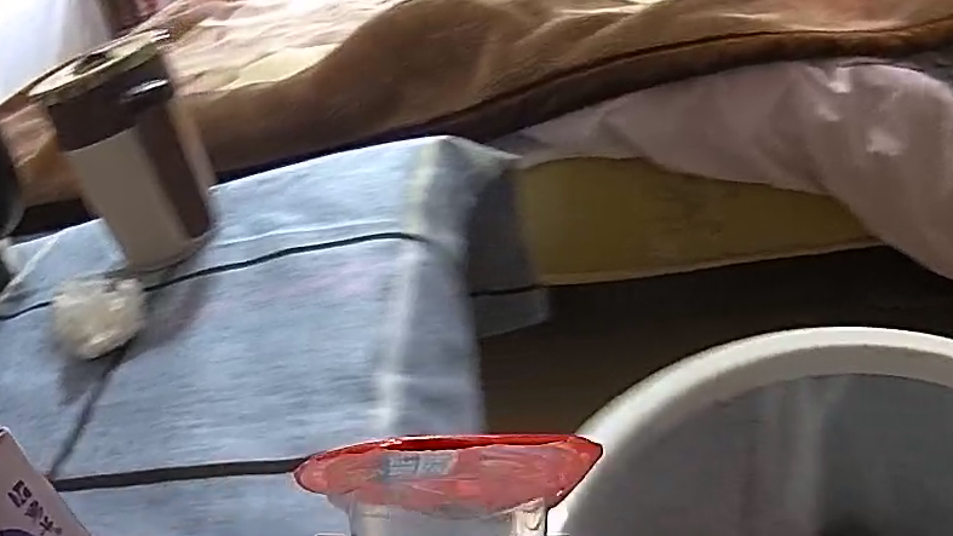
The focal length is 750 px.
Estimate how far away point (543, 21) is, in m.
0.736
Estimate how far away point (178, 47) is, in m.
1.312
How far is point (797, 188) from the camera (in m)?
0.700
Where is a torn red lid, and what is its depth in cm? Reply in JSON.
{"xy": [403, 472], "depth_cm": 10.7}
